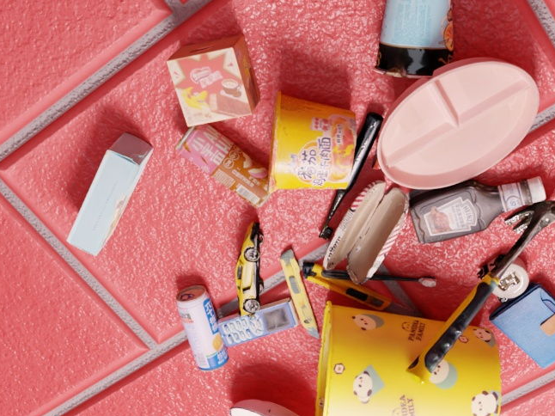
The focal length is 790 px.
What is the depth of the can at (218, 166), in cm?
113.2
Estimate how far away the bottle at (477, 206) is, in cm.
115.1
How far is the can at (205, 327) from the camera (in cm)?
126.5
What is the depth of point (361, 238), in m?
1.124
